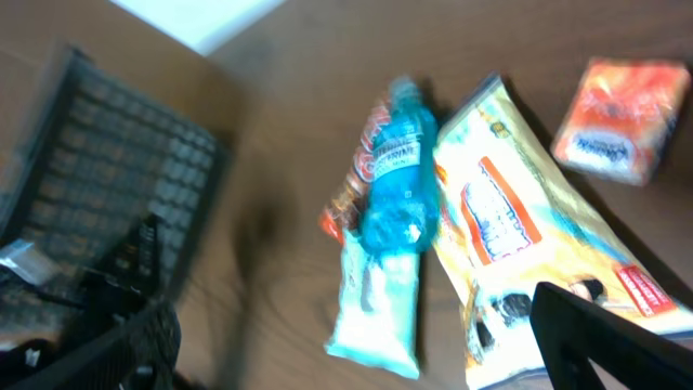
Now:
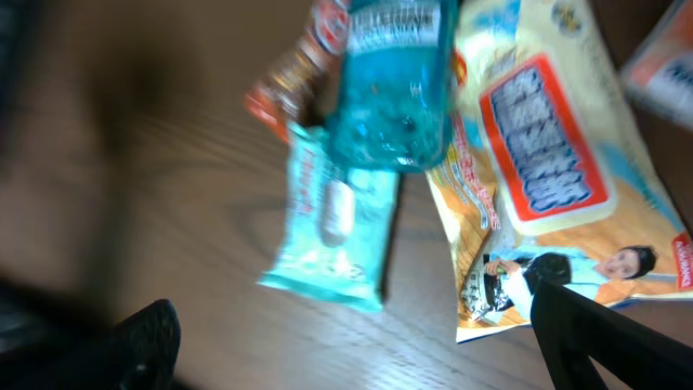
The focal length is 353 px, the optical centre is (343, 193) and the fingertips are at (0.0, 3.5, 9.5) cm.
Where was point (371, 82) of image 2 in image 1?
[382, 194]
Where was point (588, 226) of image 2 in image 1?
[535, 267]
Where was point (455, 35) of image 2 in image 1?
[435, 154]
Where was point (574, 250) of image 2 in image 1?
[530, 289]
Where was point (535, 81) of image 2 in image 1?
[485, 173]
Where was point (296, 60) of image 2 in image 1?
[345, 189]
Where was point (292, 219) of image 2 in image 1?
[344, 298]
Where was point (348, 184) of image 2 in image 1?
[382, 269]
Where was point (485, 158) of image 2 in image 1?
[463, 232]
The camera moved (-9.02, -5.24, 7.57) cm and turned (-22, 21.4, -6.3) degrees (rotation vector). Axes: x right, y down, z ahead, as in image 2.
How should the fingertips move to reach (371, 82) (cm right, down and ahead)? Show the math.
Same point in image 1: (382, 194)
Lens distortion: small
With the camera's turn undone = (382, 194) rotated by (22, -21.4, 6.3) degrees = (252, 45)
Disparity in x = 252 - 371 = -119 px
Pixels from centre = 252 - 343 = -91 px
Depth = (focal length * move right - pixels from centre * move ahead) / disparity = (353 * (-9.02) - (-91) * 7.57) / (-119) = (-3184.06 - (-688.87)) / (-119) = -2495.19 / (-119) = 21.0 cm
Right of the camera = (x - centre x) * depth / focal length = (371 - 343) * 21.0 / 353 = 1.7 cm
Down from the camera = (y - centre y) * depth / focal length = (82 - 193) * 21.0 / 353 = -6.6 cm
From the fingertips = (right, down, depth) - fingertips = (1.7, -6.6, 21.0) - (0.0, 3.5, 9.5) = (1.7, -10.1, 11.5) cm
If I closed now, would that point be between the fingertips? no
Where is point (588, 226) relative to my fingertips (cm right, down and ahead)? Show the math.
Same point in image 1: (535, 267)
Lens distortion: small
With the camera's turn undone = (535, 267) rotated by (22, -21.4, 6.3) degrees = (384, 139)
Disparity in x = 384 - 588 = -204 px
Pixels from centre = 384 - 343 = 41 px
Depth = (focal length * move right - pixels from centre * move ahead) / disparity = (353 * (-9.02) - 41 * 7.57) / (-204) = (-3184.06 - 310.37) / (-204) = -3494.43 / (-204) = 17.1 cm
Right of the camera ~ 12.0 cm
Down from the camera ~ 1.7 cm
From the fingertips = (right, down, depth) - fingertips = (12.0, 1.7, 17.1) - (0.0, 3.5, 9.5) = (12.0, -1.8, 7.6) cm
If I closed now, would that point be between the fingertips? no
